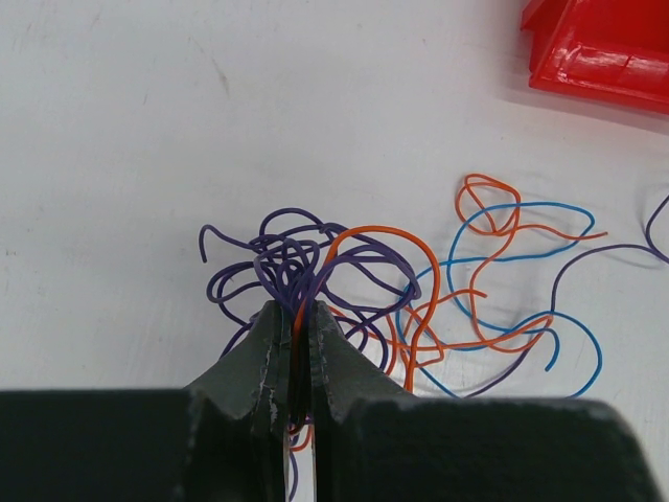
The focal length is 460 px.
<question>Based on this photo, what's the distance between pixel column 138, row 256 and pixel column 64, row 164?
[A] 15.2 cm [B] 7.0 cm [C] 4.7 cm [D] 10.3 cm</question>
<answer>B</answer>
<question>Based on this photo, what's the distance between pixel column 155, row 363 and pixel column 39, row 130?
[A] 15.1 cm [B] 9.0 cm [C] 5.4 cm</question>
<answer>A</answer>
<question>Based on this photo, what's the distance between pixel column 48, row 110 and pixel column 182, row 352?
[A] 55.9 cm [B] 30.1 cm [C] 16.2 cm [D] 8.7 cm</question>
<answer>C</answer>
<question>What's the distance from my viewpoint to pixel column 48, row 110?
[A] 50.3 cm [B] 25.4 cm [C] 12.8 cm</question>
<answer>B</answer>
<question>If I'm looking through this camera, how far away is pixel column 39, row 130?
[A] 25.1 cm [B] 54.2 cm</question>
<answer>A</answer>
